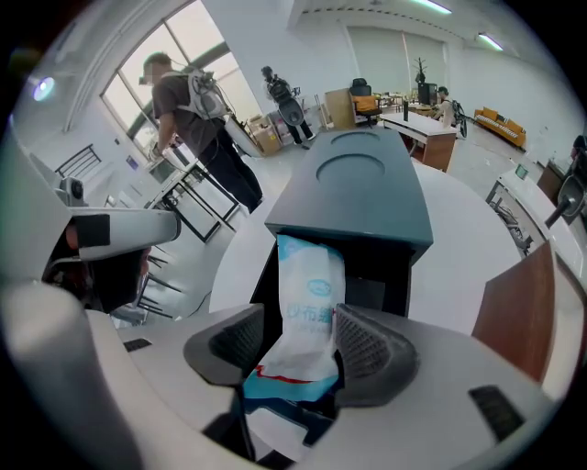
what depth is pixel (x=180, y=311) at
Measure in mm. No need to be exact. Reply in plain English.
Close to 1174 millimetres.
Give a pixel on a teal box, and its distance along the optical axis in mm.
(x=362, y=198), 121 millimetres
pixel (x=275, y=188) or pixel (x=327, y=237) nearer to camera
Reply in plain English.
The nearer one is pixel (x=327, y=237).
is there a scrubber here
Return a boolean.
false
